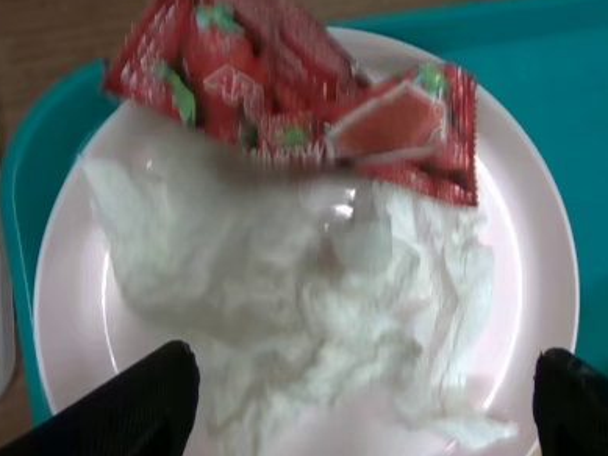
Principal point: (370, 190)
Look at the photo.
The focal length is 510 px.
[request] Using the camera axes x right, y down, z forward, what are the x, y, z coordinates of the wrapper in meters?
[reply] (-0.034, -0.032, 0.126)
